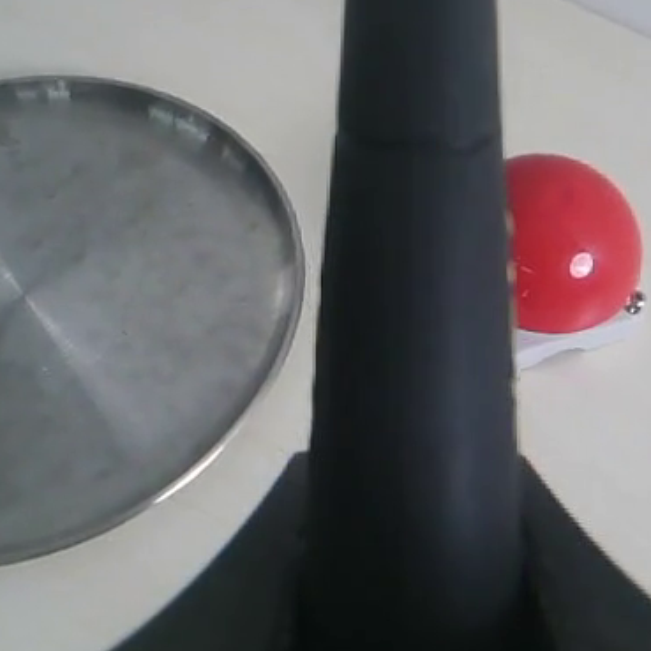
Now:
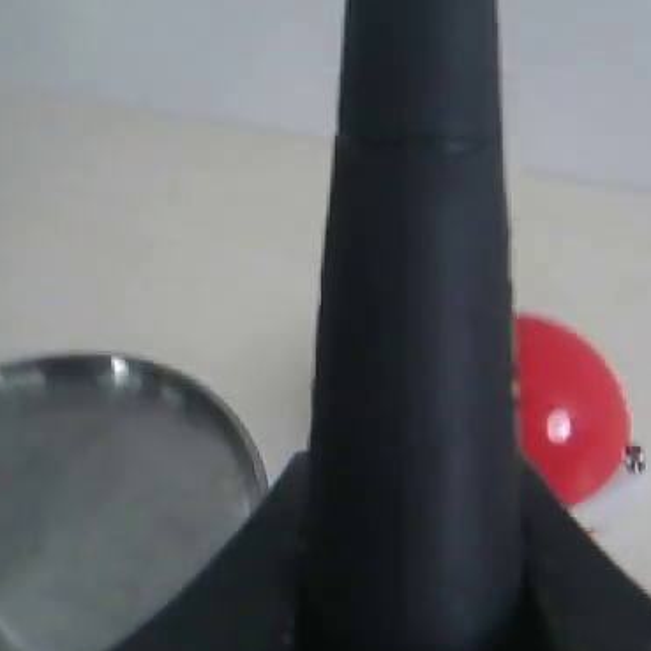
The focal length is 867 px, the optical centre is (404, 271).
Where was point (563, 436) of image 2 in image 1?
[584, 273]
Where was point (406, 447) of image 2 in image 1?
moved
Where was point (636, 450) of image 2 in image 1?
[638, 297]
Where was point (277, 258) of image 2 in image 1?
[329, 30]
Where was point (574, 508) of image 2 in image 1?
[572, 333]
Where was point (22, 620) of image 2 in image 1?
[62, 314]
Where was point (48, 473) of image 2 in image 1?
[91, 188]
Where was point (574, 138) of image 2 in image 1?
out of view
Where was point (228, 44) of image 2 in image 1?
out of view
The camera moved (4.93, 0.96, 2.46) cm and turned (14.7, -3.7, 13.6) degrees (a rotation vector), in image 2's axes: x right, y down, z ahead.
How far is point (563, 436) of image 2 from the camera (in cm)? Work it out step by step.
Match in image 1: (584, 273)
Lens distortion: small
With the camera's turn undone = (584, 273) rotated by (-14.7, 3.7, -13.6) degrees = (671, 448)
Parallax in x = 671 - 563 = 108 px
Pixels from centre = 671 - 404 = 267 px
Depth = (focal length × move right - pixels from centre × move ahead) / parallax = (867 × 4.93 - 267 × 2.46) / 108 = (4274.31 - 656.82) / 108 = 3617.49 / 108 = 33.5 cm
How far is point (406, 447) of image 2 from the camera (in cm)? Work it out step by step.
Match in image 1: it moved, so can't triangulate
Depth ≈ 7.7 cm
